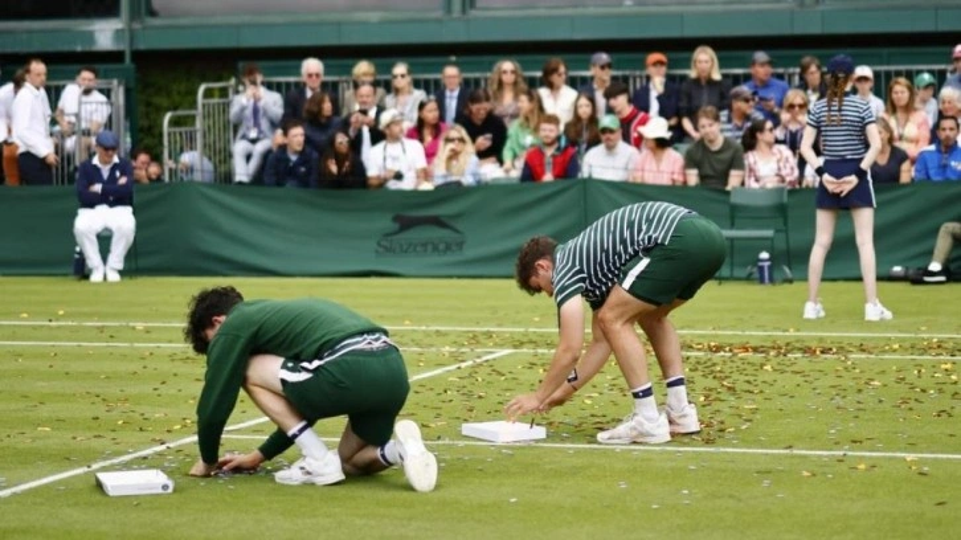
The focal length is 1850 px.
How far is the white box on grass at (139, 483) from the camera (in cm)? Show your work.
Opposite edges: (97, 485), (173, 481)
Real span ≈ 33.8 cm
Span in pixels = √((173 - 97)² + (485 - 481)²) = 76 px
Depth = focal length × real span / span in pixels = 1850 × 33.8 / 76 = 822.8 cm
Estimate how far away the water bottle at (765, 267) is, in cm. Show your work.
Opposite edges: (762, 250), (765, 284)
Real span ≈ 38.2 cm
Span in pixels = √((765 - 762)² + (284 - 250)²) = 34 px
Depth = focal length × real span / span in pixels = 1850 × 38.2 / 34 = 2078.5 cm
